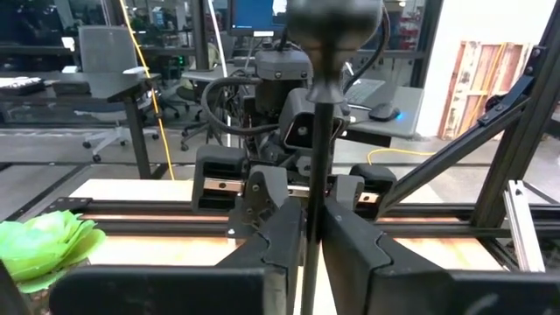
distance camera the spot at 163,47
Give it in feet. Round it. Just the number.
9
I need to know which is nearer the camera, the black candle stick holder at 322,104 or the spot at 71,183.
black candle stick holder at 322,104
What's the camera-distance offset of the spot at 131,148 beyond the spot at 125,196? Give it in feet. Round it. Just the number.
7
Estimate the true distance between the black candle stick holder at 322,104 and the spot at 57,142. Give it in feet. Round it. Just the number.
12
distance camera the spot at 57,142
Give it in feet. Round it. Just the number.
9
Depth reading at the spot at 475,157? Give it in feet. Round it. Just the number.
9
